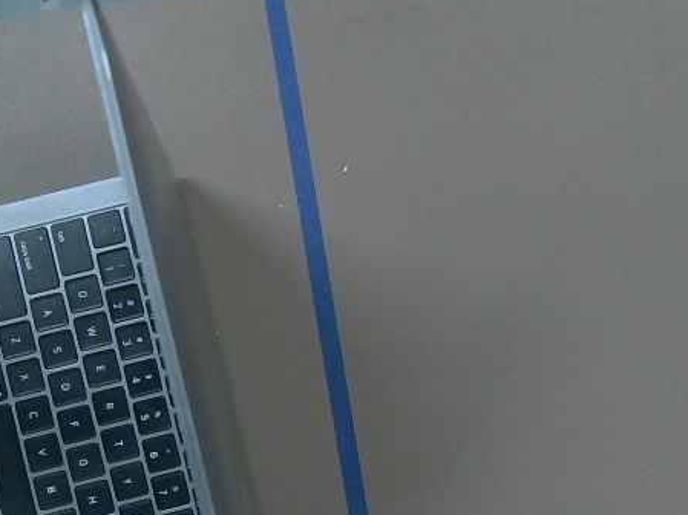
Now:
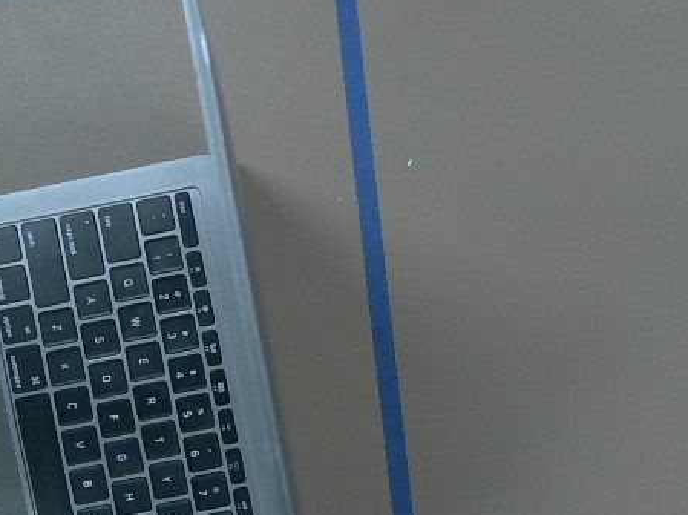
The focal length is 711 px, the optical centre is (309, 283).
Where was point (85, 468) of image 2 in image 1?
[48, 474]
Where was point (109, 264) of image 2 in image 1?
[64, 277]
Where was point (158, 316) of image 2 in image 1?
[113, 325]
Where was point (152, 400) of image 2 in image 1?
[110, 406]
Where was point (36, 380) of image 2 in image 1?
out of view
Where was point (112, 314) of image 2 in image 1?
[69, 325]
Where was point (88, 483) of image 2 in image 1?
[51, 489]
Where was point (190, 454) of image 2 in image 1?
[149, 455]
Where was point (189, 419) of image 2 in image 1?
[146, 422]
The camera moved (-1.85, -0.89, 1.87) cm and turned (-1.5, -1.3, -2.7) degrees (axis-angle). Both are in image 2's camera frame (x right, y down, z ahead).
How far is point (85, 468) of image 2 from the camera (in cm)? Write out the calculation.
Same point in image 1: (48, 474)
Lens distortion: small
Without the rotation = (48, 474) rotated by (1.5, 1.3, 2.7) degrees = (60, 441)
Disparity in y = 441 − 468 = -27 px
Pixels from centre = 441 − 283 = 158 px
Depth = (focal length × move down − pixels from centre × move ahead) / disparity = (711 × (-0.89) − 158 × 1.87) / (-27) = (-632.79 − 295.46) / (-27) = -928.25 / (-27) = 34.4 cm
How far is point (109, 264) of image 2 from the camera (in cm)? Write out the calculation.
Same point in image 1: (64, 277)
Lens distortion: small
Without the rotation = (64, 277) rotated by (1.5, 1.3, 2.7) degrees = (83, 247)
Disparity in x = 83 − 109 = -26 px
Pixels from centre = 83 − 309 = -226 px
Depth = (focal length × move right − pixels from centre × move ahead) / disparity = (711 × (-1.85) − (-226) × 1.87) / (-26) = (-1315.35 − (-422.62)) / (-26) = -892.73 / (-26) = 34.3 cm
